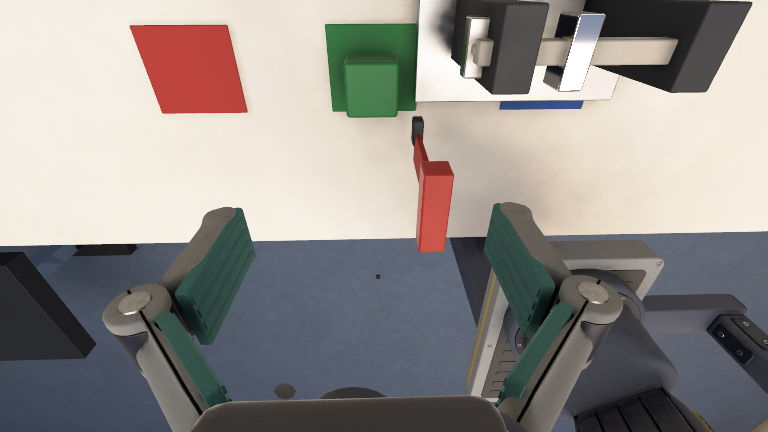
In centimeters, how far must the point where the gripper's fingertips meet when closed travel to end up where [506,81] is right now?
18.4

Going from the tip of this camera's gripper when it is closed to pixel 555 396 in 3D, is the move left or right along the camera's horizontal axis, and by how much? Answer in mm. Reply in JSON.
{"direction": "right", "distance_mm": 45}

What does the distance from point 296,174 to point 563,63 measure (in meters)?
0.358

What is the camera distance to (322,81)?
0.417 m

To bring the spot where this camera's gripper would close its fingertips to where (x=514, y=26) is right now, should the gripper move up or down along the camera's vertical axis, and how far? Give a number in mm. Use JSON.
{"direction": "up", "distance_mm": 136}

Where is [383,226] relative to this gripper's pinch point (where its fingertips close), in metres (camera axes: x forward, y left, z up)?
(0.410, -0.005, -0.012)

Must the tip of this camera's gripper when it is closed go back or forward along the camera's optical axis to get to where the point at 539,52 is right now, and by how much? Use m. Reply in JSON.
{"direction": "forward", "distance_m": 0.117}

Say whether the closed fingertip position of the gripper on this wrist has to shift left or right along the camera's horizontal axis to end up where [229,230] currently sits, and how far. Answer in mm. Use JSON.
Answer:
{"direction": "left", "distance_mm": 49}

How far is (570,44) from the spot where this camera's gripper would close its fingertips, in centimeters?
22.2

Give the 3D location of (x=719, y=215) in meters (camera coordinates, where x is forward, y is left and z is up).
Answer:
(0.552, -0.555, 0.001)

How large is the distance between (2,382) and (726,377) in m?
4.815

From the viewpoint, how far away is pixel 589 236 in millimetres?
1576

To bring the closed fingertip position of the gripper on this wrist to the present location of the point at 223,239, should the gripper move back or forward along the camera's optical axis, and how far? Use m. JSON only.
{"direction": "back", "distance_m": 0.023}

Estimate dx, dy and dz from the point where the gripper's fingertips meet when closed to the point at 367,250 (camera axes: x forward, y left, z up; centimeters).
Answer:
(145.2, 7.3, -15.9)

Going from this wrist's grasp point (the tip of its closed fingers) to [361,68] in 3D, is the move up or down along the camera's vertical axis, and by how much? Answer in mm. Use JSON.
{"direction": "up", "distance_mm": 164}

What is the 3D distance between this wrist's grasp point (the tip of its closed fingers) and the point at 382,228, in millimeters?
412

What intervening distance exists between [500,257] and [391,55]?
34.2cm

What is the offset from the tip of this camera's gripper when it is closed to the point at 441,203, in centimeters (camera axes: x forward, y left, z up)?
(13.7, -5.3, 1.5)

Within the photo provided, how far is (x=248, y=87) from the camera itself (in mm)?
419

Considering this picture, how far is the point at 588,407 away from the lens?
10.66 inches
